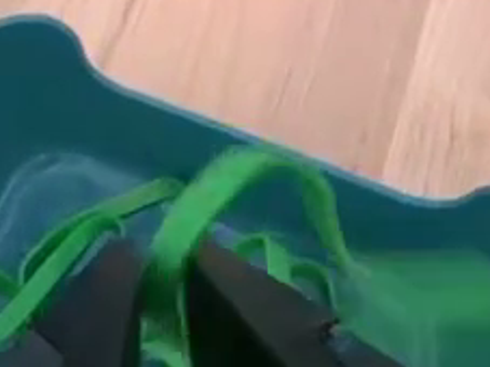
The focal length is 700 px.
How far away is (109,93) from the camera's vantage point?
0.181m

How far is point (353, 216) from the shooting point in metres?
0.189

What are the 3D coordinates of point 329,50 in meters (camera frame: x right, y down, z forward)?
(0.026, -0.043, 0.236)

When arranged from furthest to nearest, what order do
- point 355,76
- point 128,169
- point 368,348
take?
1. point 355,76
2. point 128,169
3. point 368,348

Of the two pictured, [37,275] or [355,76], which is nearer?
[37,275]

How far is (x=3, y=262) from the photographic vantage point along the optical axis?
19.2 cm

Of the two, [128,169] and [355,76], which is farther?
[355,76]

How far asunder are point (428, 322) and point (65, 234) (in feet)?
0.321

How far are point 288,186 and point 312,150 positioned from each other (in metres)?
0.035

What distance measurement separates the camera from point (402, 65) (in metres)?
0.237

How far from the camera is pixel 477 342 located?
18.2 cm

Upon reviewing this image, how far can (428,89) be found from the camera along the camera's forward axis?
0.235m

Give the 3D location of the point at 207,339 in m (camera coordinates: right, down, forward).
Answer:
(-0.005, 0.020, 0.093)

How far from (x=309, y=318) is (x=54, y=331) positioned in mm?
28

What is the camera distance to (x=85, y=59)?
175 millimetres

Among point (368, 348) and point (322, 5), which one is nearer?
point (368, 348)

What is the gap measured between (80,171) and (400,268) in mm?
92

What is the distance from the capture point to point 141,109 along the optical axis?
7.17 inches

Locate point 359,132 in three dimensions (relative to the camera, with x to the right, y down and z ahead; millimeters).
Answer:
(34, -16, 226)

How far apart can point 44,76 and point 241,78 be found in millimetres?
72

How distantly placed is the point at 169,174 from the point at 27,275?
0.049m

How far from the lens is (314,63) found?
0.234 m

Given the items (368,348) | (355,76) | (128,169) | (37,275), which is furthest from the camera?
(355,76)
